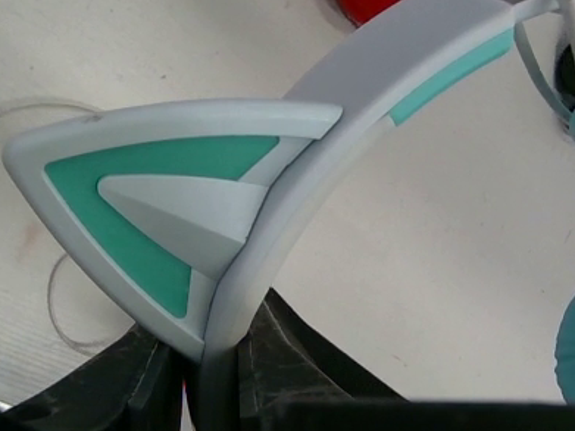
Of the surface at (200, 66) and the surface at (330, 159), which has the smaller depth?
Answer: surface at (330, 159)
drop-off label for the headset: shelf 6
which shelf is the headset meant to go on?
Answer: shelf 6
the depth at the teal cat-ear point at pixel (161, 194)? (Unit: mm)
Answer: 91
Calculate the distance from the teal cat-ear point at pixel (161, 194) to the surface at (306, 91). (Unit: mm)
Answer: 30
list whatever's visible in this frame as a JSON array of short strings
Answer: ["grey and teal headband with a cat ear", "black gripper fingers", "red object at the top edge", "teal rounded object at the right edge", "thin pale cord", "off-white surface"]
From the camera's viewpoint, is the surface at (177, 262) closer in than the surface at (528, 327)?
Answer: yes
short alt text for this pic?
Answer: Cat-ear headband at a black gripper
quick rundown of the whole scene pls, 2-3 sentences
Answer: A curved grey band with teal accents and a pointed cat-ear shape fills much of the view, with dark gripper fingers at its lower end. It's over a scuffed off-white surface with a thin pale cord on the left. Bits of a red object and a teal object show at the top and right edges.
